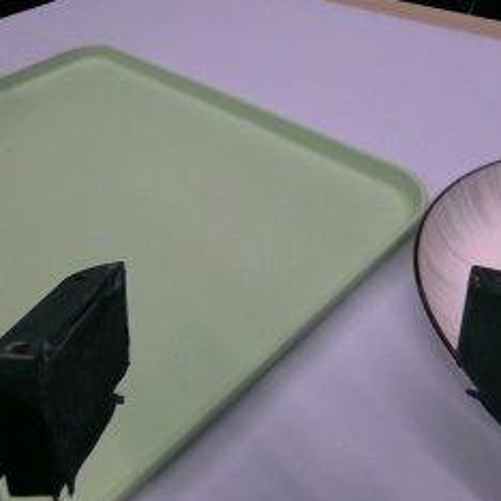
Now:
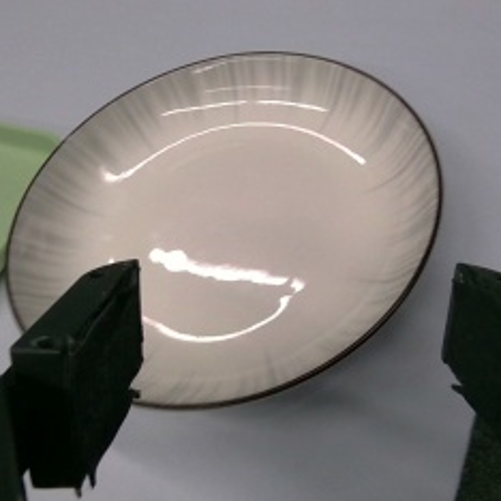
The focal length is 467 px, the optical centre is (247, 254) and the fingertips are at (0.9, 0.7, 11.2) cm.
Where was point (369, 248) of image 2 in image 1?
out of view
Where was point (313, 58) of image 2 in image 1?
out of view
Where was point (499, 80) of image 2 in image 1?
out of view
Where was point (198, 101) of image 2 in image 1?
out of view
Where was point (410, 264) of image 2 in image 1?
out of view
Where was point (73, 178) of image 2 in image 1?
[454, 223]
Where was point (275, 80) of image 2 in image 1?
out of view
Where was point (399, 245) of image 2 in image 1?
out of view
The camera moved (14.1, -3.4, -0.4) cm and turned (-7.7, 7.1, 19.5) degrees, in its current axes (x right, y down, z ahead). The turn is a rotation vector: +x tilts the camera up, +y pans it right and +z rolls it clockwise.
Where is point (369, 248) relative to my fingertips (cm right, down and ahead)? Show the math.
Match in image 1: out of view, so can't triangulate
Depth: about 19.1 cm
Right of the camera = (x - centre x) * depth / focal length = (369 - 247) * 19.1 / 467 = 5.0 cm
Down from the camera = (y - centre y) * depth / focal length = (248 - 254) * 19.1 / 467 = -0.2 cm
Offset = (right, down, depth) - fingertips = (5.0, -0.2, 19.1) - (0.9, 0.7, 11.2) = (4.1, -0.9, 7.9) cm
Would the fingertips close on that exact spot? no
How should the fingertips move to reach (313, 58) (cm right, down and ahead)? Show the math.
Match in image 1: out of view, so can't triangulate
Depth: about 22.0 cm
Right of the camera = (x - centre x) * depth / focal length = (313 - 247) * 22.0 / 467 = 3.1 cm
Down from the camera = (y - centre y) * depth / focal length = (58 - 254) * 22.0 / 467 = -9.2 cm
Offset = (right, down, depth) - fingertips = (3.1, -9.2, 22.0) - (0.9, 0.7, 11.2) = (2.2, -9.9, 10.8) cm
Would the fingertips close on that exact spot? no
